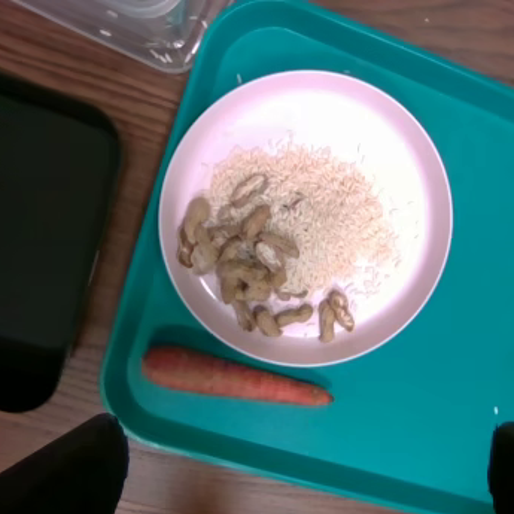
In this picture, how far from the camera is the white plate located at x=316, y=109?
approximately 0.307 m

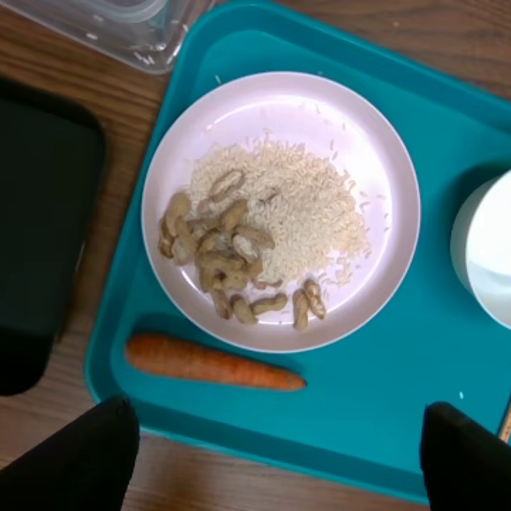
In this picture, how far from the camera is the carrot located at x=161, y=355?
approximately 0.306 m

